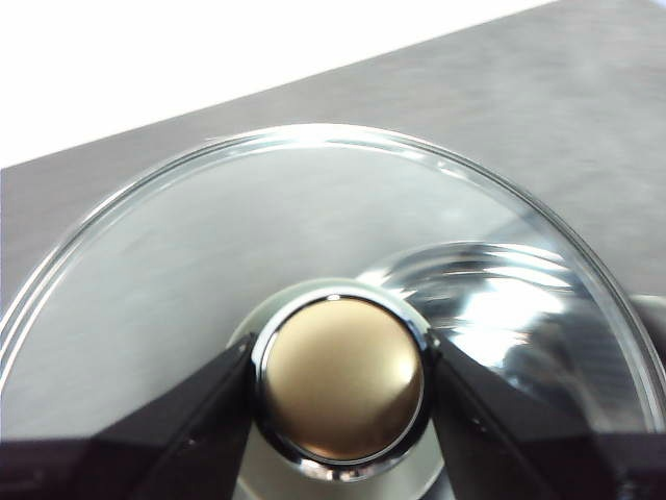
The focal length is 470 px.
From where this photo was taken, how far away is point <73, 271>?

47.7cm

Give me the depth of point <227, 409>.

8.6cm

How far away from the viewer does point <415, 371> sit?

10.2cm

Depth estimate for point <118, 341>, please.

43.4cm

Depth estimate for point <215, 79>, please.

58.8cm

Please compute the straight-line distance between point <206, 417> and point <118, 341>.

40.7cm

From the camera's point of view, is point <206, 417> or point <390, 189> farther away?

Point <390, 189>

